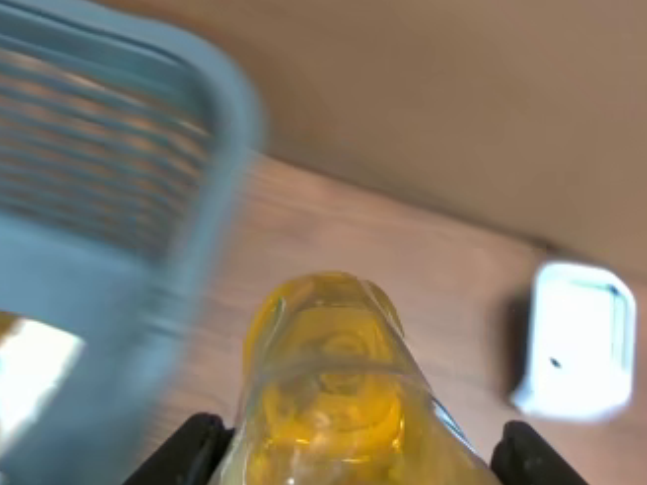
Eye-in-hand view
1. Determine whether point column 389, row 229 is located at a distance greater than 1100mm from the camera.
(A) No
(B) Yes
A
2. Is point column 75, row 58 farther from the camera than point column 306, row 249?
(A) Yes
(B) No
B
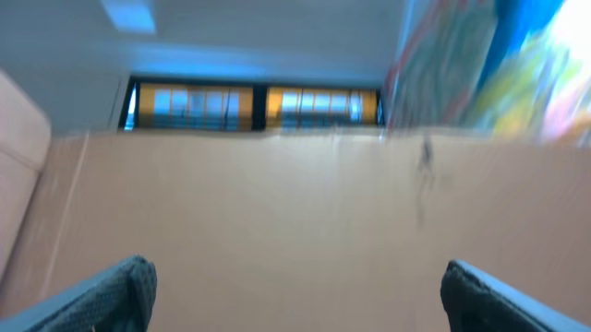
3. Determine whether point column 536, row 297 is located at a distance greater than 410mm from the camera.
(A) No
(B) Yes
B
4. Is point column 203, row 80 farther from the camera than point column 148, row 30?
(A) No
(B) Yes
B
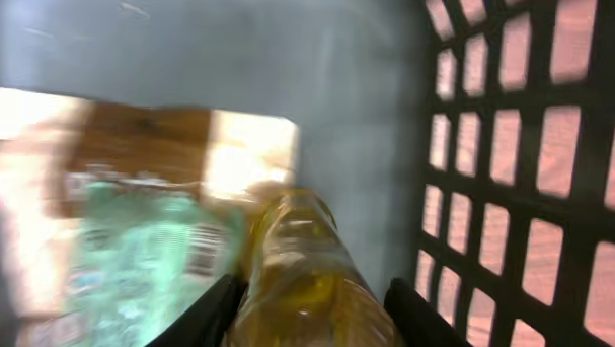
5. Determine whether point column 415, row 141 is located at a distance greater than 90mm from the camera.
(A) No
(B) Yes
B
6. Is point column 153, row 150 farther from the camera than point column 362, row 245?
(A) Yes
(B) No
B
